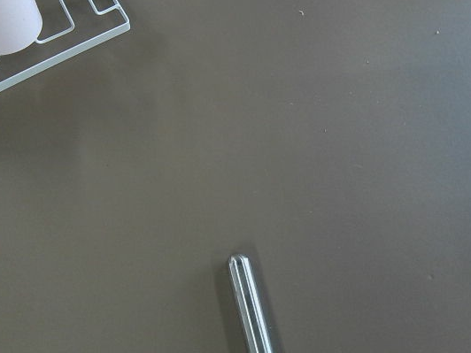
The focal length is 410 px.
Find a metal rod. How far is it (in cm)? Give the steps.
Location: (243, 281)
Edge pixels: (238, 307), (259, 302)
Apparent size = √((259 − 238)² + (307 − 302)²) = 22 px
Actual size ≈ 2.1 cm
Distance from the camera = focal length × actual size ÷ apparent size = 410 × 2.1 ÷ 22 = 39.1 cm
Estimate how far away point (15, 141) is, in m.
0.424
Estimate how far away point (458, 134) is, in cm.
48.4
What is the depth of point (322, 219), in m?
0.436
